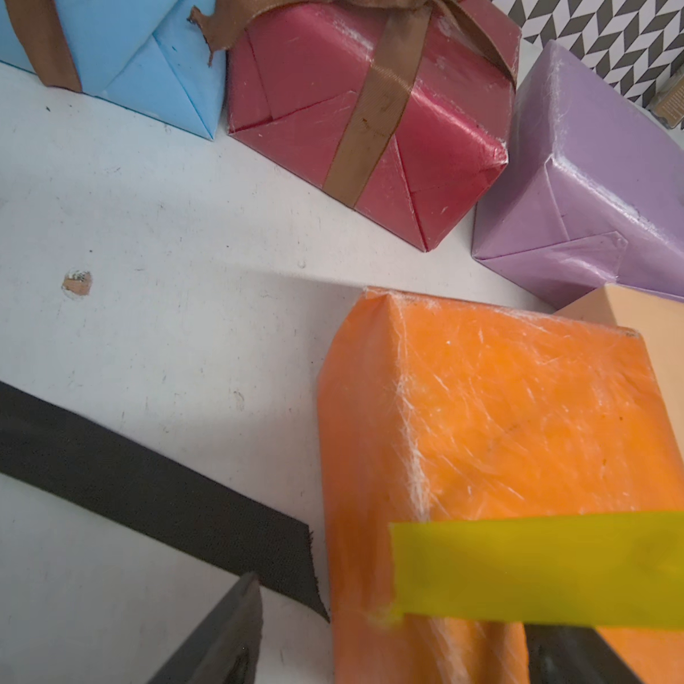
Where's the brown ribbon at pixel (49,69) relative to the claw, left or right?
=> left
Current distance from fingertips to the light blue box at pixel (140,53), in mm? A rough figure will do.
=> 215 mm
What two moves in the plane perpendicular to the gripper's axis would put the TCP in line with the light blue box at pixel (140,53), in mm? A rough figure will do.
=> left: 98 mm; up: 124 mm
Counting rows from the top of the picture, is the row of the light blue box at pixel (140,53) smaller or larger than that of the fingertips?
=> smaller
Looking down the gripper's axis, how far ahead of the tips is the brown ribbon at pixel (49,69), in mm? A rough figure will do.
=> 145 mm
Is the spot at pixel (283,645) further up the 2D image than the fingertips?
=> no
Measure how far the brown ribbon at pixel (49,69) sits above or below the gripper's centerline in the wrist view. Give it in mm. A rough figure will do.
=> up: 119 mm
